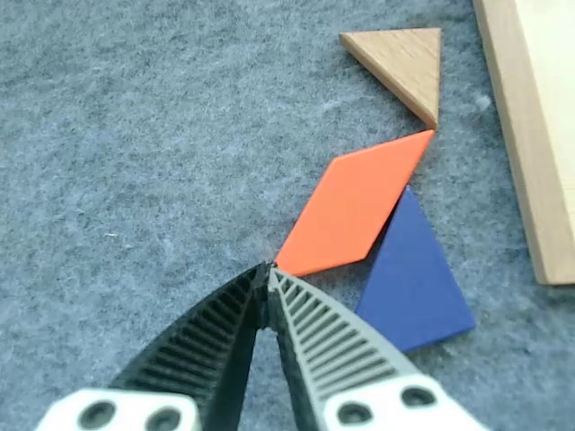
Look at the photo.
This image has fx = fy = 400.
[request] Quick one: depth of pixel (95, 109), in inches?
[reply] ~6.6 inches.
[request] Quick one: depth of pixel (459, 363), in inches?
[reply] ~5.0 inches.
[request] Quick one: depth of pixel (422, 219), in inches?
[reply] ~5.0 inches.
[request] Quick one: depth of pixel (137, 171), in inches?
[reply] ~6.3 inches.
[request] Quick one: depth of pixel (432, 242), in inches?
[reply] ~4.9 inches.
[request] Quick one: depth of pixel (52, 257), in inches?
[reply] ~6.4 inches.
